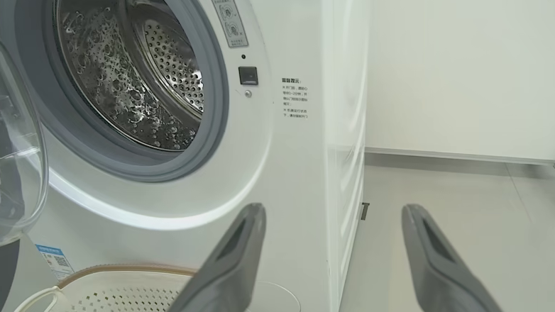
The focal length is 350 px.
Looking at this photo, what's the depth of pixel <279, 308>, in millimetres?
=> 577mm
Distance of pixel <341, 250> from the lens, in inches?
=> 23.3in
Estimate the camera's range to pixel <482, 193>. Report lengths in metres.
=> 0.958m
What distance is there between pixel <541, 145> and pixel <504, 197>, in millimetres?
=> 197mm
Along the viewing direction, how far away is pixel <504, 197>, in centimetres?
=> 92.6cm
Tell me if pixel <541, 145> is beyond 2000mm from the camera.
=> no
